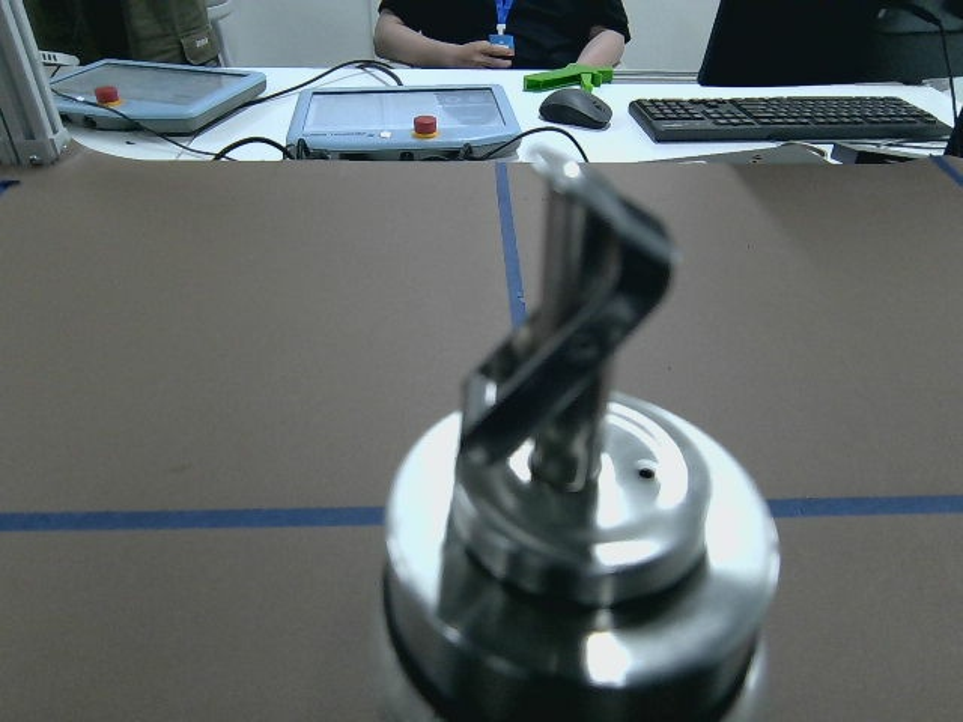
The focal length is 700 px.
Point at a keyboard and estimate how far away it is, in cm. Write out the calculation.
Position in the image: (700, 119)
Edge pixels: (634, 118), (935, 118)
Apparent span = 935 − 634 = 301 px
Real span ≈ 44.3 cm
Depth = focal length × real span / apparent span = 700 × 44.3 / 301 = 103.0 cm
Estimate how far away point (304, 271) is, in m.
0.46
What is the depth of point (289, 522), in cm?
29.8
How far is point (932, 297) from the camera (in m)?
0.46
